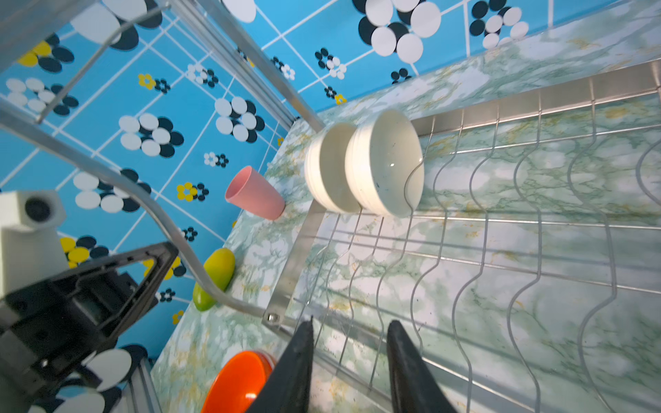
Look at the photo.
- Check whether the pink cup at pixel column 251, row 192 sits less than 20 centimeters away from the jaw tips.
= no
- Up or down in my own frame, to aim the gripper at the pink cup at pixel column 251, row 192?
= down
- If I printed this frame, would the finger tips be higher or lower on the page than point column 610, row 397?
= higher
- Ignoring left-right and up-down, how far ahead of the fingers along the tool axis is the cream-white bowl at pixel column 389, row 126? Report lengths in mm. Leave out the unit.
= 205
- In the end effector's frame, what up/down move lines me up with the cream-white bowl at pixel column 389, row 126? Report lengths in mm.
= 43 up
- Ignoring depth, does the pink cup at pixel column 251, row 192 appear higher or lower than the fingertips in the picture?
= higher
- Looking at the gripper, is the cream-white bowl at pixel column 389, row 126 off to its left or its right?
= right
